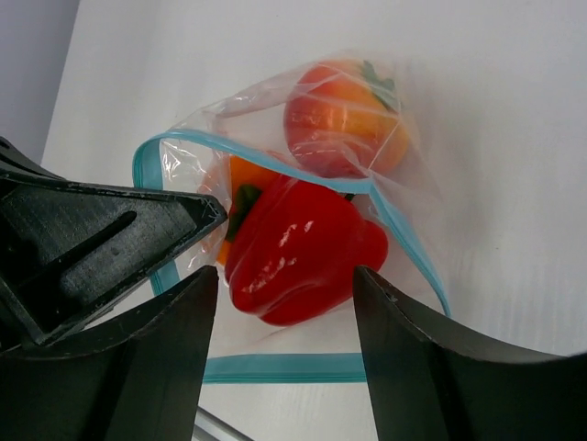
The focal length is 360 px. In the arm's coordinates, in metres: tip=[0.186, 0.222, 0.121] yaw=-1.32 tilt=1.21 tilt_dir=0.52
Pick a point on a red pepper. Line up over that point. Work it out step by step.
Red pepper: pixel (303, 239)
Going straight down, the gripper lands at: (327, 279)
Offset right in the picture ≈ -0.003 m
Offset up in the picture ≈ 0.018 m
Picture right, in the arm's axes = (cos(yaw), sin(yaw)) = (cos(-1.32), sin(-1.32)) = (0.248, -0.969)
Picture up, in the arm's axes = (-sin(yaw), cos(yaw)) = (0.969, 0.248)
Move = offset right · picture right + offset up · picture up = -0.003 · (0.248, -0.969) + 0.018 · (0.969, 0.248) = (0.017, 0.007) m
New position = tip + move = (0.186, 0.222) + (0.017, 0.007) = (0.203, 0.229) m
Length of the move = √(0.017² + 0.007²) = 0.018 m
Lined up before the move (within 0.02 m)? 0.018 < 0.02, so yes
